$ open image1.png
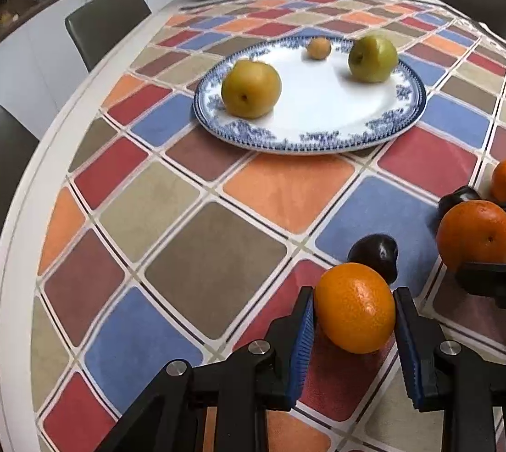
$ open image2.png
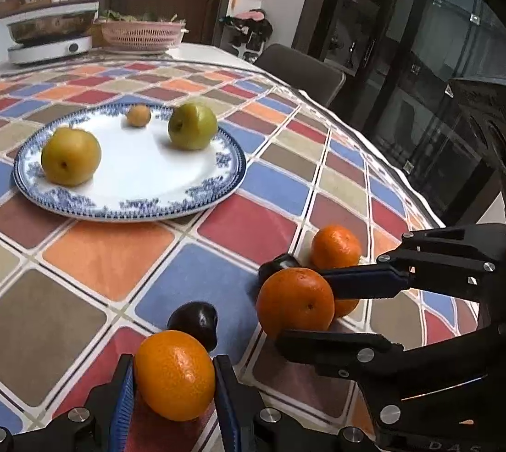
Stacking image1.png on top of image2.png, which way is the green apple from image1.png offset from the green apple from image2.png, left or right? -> right
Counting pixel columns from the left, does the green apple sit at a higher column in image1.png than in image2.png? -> yes
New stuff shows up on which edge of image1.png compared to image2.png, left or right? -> left
